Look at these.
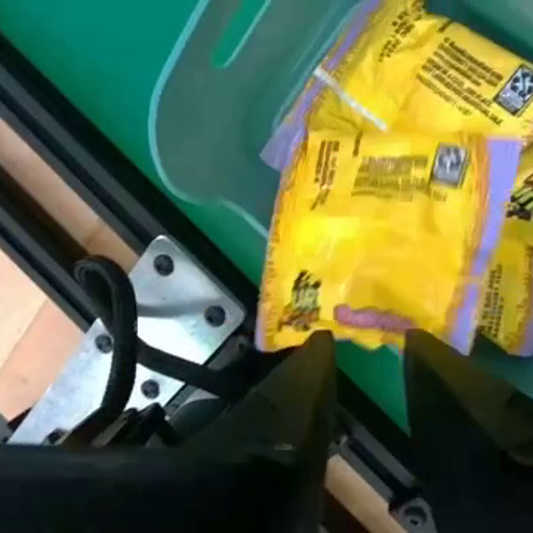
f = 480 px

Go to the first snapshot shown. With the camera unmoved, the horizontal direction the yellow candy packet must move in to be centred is left.
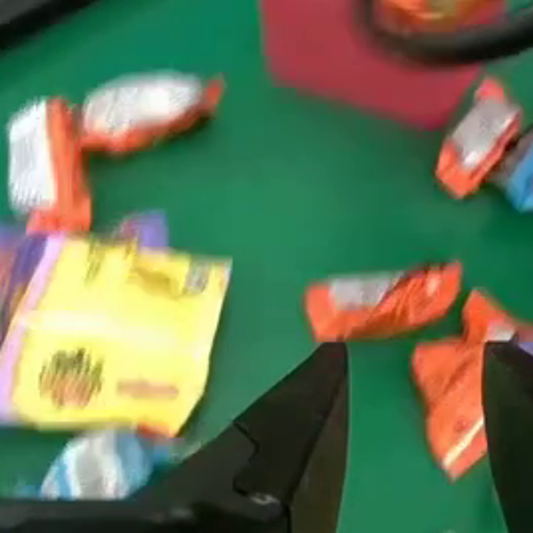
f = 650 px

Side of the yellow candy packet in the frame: left.
